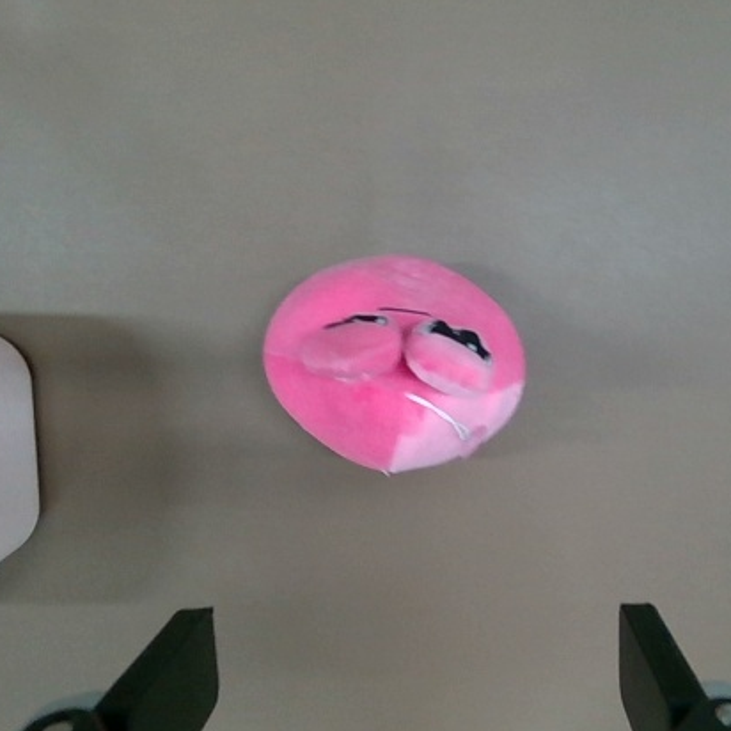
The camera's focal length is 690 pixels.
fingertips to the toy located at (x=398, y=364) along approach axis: 10 inches
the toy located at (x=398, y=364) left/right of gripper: left
